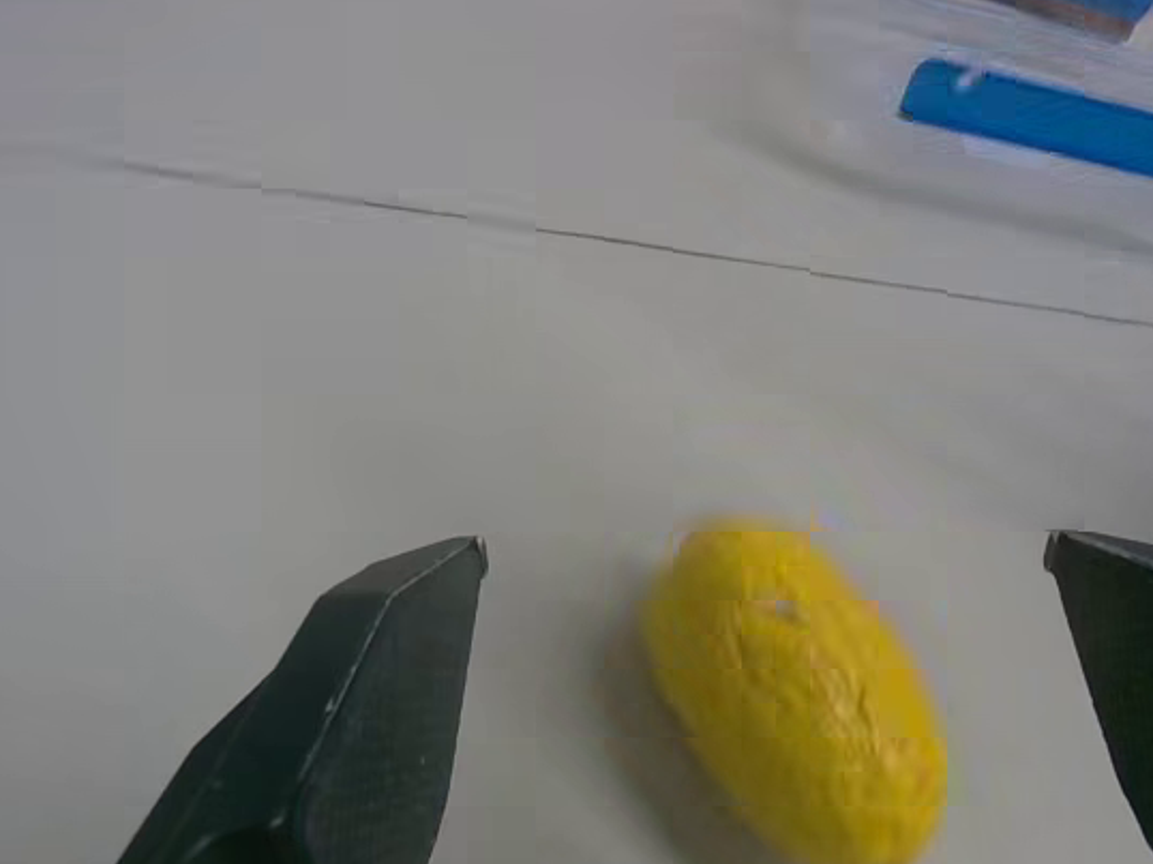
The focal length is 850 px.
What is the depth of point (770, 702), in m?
0.146
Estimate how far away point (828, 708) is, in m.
0.143
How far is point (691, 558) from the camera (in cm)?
16.6
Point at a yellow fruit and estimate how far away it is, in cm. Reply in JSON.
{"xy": [789, 680], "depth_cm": 14.5}
